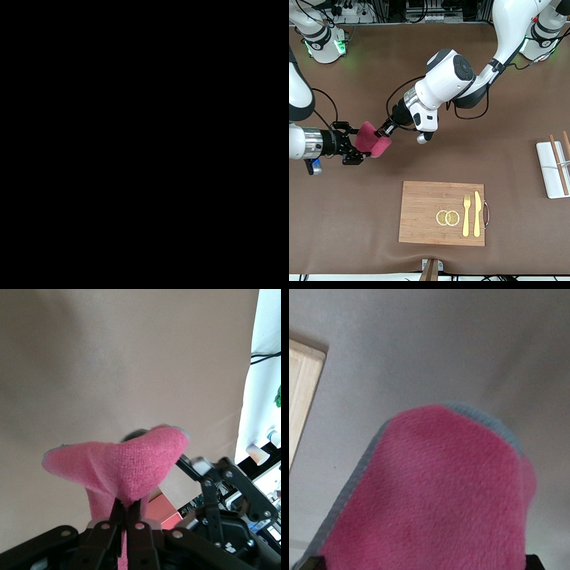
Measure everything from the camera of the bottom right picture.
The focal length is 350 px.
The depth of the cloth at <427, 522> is 5.9 inches.
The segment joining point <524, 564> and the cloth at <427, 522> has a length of 1.7 inches.
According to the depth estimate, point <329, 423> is 17.4 inches from the camera.
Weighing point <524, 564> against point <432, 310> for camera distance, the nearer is point <524, 564>.
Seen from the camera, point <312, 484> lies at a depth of 21.1 inches.
